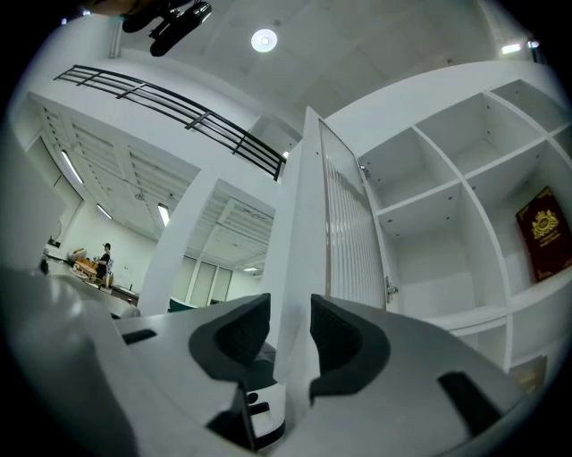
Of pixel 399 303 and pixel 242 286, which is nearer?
pixel 399 303

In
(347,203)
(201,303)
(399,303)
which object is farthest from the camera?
(201,303)

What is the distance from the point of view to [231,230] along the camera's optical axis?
2676mm

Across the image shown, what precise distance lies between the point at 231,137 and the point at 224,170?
108.0 cm

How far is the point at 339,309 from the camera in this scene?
7.6 centimetres

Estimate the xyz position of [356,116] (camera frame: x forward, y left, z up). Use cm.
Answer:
(109.5, -71.7, 117.8)

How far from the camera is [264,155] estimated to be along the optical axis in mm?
2251

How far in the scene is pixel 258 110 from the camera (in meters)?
2.758

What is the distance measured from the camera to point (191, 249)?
14.469ft

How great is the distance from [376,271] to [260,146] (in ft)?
9.158

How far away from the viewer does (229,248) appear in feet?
13.333

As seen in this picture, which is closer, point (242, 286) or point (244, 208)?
point (244, 208)

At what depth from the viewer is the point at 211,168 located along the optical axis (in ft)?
4.280

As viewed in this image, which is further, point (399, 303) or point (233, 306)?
point (399, 303)

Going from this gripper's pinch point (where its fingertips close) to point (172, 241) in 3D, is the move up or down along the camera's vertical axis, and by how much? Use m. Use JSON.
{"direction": "down", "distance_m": 0.059}

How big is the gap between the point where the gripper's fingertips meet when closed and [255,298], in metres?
0.022

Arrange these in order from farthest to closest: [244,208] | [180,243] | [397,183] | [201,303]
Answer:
1. [201,303]
2. [244,208]
3. [180,243]
4. [397,183]

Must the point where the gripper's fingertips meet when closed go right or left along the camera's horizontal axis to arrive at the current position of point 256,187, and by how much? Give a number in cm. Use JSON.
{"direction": "left", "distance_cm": 39.8}

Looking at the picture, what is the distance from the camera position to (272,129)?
127.86 inches

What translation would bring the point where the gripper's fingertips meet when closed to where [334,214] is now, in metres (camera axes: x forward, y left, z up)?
(0.105, -0.082, 0.074)

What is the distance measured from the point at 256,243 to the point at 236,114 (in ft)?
10.289

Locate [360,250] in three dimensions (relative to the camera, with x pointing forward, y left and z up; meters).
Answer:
(0.231, -0.134, -0.042)

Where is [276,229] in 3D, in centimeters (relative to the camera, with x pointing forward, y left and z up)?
(150.5, 12.9, -2.3)

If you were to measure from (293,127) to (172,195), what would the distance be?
326.5cm

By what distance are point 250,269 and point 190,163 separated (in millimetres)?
5012

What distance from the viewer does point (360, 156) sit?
0.520m

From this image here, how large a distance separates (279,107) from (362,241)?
14.265ft
